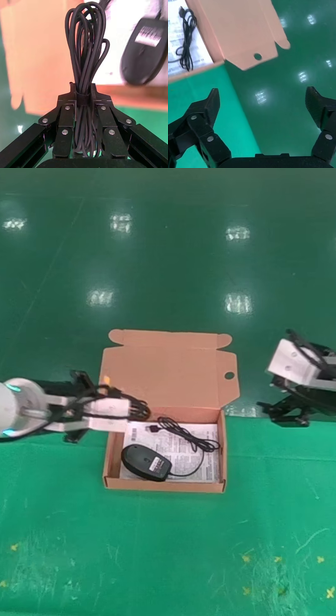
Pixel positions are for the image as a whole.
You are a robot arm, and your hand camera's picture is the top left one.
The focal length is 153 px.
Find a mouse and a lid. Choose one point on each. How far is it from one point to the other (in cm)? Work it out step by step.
Mouse: pixel (145, 52), depth ≈ 23.2 cm
Lid: pixel (38, 63), depth ≈ 40.3 cm
Gap across the image ≈ 20.4 cm
Depth gap = 40.3 - 23.2 = 17.1 cm
Distance = √(gap across the image² + depth gap²) = √(20.4² + 17.1²) = 26.6 cm
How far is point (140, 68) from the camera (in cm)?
24.1
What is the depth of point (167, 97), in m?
0.25
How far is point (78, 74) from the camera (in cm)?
15.6
